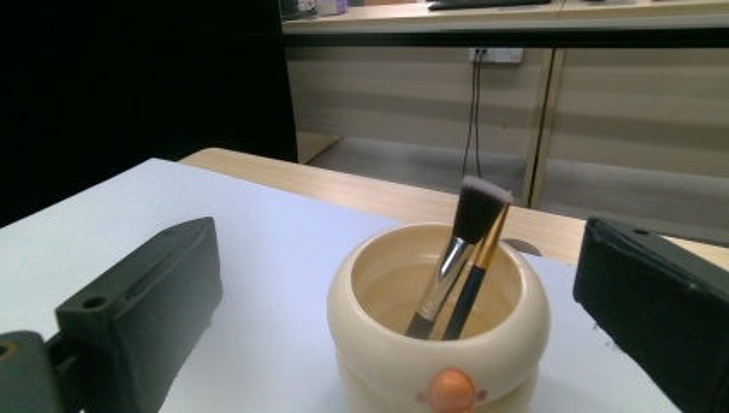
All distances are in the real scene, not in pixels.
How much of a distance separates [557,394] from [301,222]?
270mm

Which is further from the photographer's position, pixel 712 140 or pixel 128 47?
pixel 712 140

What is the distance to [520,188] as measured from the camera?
1.518 metres

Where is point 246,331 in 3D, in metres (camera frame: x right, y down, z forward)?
(-0.088, 0.095, 0.280)

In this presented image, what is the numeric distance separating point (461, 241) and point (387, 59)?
1380 millimetres

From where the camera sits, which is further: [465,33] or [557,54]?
[557,54]

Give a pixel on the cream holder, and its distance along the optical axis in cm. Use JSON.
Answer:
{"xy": [439, 343], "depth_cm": 14.3}

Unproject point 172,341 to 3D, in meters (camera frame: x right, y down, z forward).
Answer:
(-0.036, 0.026, 0.070)

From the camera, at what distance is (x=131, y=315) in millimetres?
60

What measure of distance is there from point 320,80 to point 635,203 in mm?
1313

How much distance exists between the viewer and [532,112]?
51.78 inches

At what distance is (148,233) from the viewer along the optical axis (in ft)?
1.330

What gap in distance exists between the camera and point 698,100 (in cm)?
108.3

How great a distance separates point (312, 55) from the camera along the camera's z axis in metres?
1.576

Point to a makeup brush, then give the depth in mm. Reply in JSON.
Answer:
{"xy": [461, 258], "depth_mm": 188}

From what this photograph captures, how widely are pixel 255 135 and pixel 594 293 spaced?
4.112 feet

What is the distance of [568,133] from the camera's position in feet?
4.265

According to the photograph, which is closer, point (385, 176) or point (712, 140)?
point (712, 140)

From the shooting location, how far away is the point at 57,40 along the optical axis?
737 millimetres
